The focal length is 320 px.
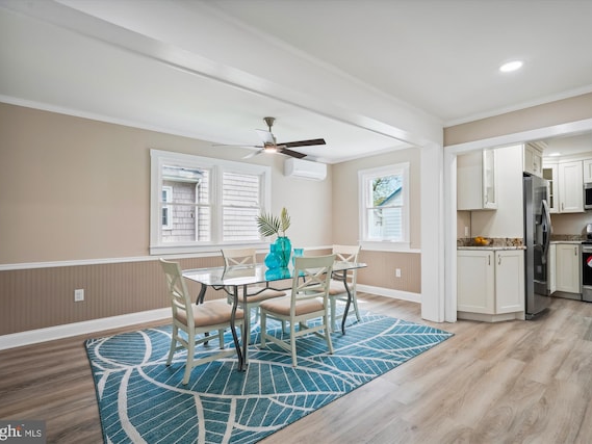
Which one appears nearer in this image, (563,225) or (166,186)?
(166,186)

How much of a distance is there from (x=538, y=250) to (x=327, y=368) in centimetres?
341

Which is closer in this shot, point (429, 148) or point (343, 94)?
point (343, 94)

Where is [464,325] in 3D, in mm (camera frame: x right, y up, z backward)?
(2026, -1248, -3807)

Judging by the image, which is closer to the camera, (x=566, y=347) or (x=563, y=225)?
(x=566, y=347)

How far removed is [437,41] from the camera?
230cm

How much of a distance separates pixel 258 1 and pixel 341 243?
4.68m

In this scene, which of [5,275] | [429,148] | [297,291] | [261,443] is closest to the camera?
[261,443]

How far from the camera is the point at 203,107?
11.8 ft

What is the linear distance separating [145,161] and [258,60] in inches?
101

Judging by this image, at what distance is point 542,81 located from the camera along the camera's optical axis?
9.50ft

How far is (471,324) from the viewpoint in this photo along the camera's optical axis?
3.84 m

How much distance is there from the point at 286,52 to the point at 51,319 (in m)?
3.60

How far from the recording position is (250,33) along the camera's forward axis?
7.18ft

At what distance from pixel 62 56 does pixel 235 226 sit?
2.93m

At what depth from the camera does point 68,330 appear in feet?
11.8

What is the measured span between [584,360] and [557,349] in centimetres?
25

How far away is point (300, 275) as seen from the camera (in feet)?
9.25

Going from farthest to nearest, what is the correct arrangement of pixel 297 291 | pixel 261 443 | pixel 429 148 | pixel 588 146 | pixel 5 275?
1. pixel 588 146
2. pixel 429 148
3. pixel 5 275
4. pixel 297 291
5. pixel 261 443

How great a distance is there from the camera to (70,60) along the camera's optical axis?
2.61 meters

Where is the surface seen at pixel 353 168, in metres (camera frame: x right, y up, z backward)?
(1.07, 0.99, -5.97)

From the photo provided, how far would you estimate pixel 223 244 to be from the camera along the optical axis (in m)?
4.81

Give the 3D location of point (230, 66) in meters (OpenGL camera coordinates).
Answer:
(-0.42, 1.00, -2.09)
